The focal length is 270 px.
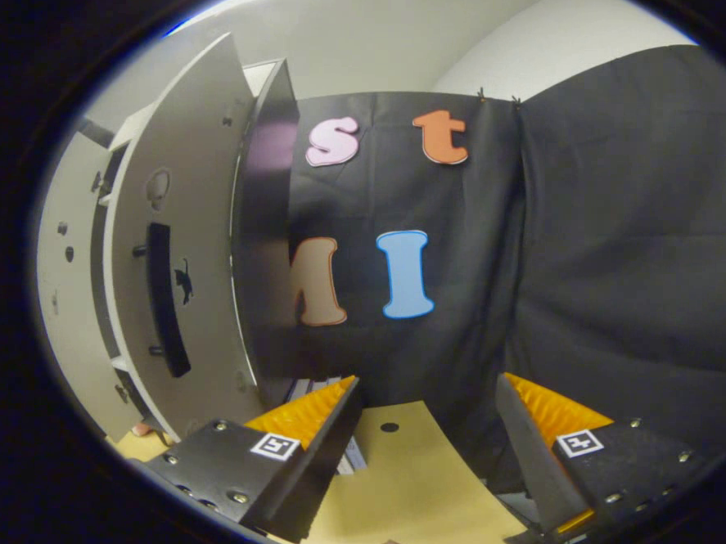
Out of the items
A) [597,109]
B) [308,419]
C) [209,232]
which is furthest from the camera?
[597,109]

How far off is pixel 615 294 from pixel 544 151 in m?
0.629

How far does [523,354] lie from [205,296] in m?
0.962

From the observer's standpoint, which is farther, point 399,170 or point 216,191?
point 399,170

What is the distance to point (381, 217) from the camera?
84.8 centimetres

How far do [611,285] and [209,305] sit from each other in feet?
2.812

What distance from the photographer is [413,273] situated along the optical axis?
2.758ft

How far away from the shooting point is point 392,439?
619 millimetres

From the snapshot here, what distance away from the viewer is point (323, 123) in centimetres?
85.1

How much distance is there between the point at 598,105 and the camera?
390 millimetres

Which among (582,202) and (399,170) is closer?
(582,202)

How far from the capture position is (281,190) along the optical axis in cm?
62.4

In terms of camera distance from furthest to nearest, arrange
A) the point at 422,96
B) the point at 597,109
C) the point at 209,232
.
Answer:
the point at 422,96, the point at 597,109, the point at 209,232

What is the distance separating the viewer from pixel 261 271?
49.4cm

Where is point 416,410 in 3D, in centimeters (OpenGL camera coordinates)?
(15.4, -54.3, -77.7)

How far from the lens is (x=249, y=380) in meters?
0.375

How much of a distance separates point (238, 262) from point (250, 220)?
99 millimetres

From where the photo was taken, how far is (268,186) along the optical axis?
0.522 metres

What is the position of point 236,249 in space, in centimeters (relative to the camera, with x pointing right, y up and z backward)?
(-20.9, 3.9, -38.9)

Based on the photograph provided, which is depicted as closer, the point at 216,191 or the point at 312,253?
the point at 216,191

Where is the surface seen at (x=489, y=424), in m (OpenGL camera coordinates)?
(0.497, -0.762, -0.857)

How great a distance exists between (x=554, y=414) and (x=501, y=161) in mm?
979

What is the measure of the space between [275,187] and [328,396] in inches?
22.49
